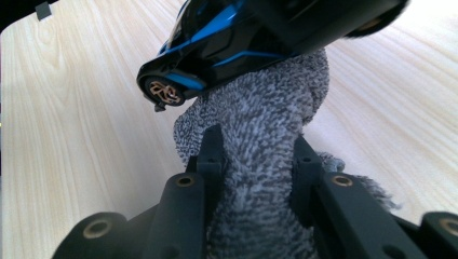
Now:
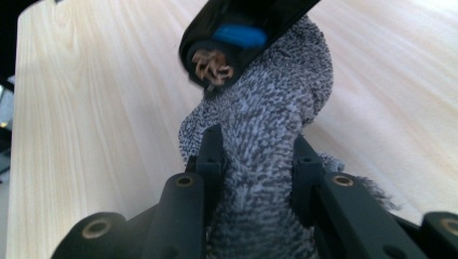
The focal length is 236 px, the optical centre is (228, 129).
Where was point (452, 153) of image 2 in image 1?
[383, 155]
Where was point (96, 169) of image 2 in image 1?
[87, 180]
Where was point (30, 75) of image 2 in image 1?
[17, 91]
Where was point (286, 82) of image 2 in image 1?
moved
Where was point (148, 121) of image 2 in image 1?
[134, 134]
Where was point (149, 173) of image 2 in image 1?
[137, 181]
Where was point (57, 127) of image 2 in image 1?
[47, 142]
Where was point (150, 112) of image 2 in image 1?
[136, 126]
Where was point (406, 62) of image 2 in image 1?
[353, 80]
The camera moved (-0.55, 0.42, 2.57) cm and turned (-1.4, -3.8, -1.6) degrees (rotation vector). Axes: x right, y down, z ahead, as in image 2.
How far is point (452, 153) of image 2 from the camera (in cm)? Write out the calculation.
In image 1: (383, 155)
Lens distortion: small
Corrected for the turn = (383, 155) rotated by (1.4, 3.8, 1.6) degrees = (405, 155)
Shift in x = 405 - 452 = -47 px
Pixels from centre = 405 - 228 = 177 px
Depth = (focal length × move right - pixels from centre × move ahead) / shift = (236 × (-0.55) - 177 × 2.57) / (-47) = (-129.8 - 454.89) / (-47) = -584.69 / (-47) = 12.4 cm
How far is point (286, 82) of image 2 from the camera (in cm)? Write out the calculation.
In image 1: it moved, so can't triangulate
Depth ≈ 8.2 cm
